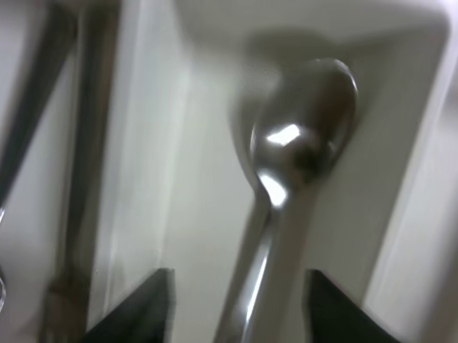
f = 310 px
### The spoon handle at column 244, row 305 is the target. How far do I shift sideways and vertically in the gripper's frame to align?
Go 5 mm right and 67 mm down.

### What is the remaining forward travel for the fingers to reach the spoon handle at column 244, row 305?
52 mm in the pointing direction.

